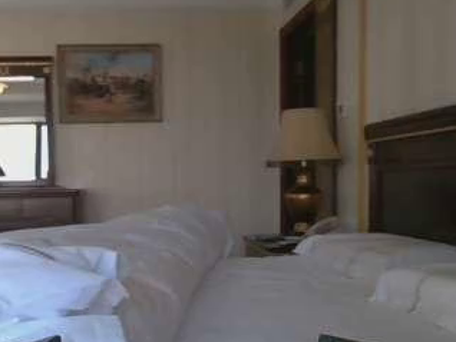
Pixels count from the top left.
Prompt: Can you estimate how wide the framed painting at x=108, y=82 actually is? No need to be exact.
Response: About 79 cm.

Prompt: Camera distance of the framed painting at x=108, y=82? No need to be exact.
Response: About 439 cm.

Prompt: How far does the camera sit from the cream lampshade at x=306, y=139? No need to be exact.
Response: About 311 cm.

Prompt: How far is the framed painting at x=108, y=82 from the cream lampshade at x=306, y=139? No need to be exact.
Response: About 187 cm.

